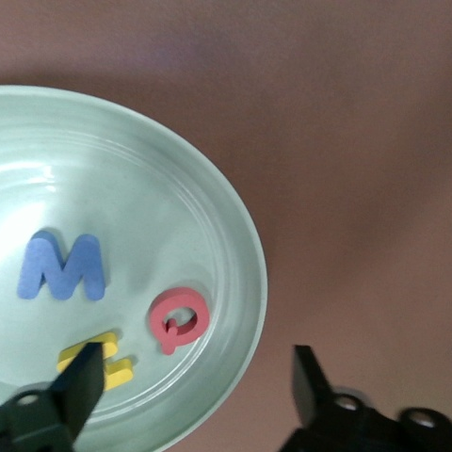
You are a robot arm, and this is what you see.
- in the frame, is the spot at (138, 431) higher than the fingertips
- No
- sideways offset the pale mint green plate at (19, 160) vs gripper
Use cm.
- Left by 7.7 cm
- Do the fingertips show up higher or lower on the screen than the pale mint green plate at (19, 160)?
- Lower
